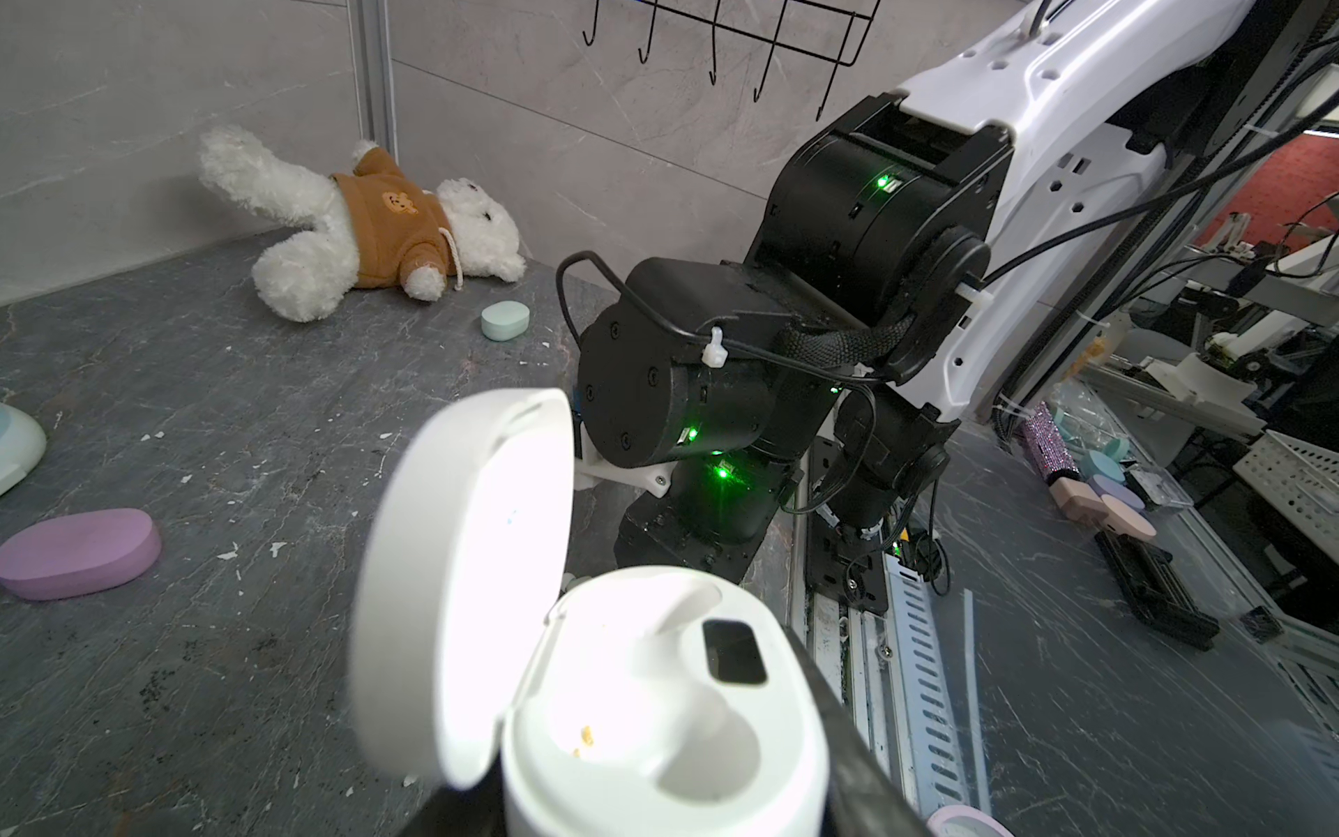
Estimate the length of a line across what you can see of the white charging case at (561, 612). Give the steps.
True span ≈ 6.1 cm
Edges: (353, 614), (769, 611)
Span in the image = √((769 - 353)² + (614 - 611)²) = 416 px
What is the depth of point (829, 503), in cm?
44.7
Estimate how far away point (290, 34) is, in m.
0.573
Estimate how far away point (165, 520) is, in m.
0.306
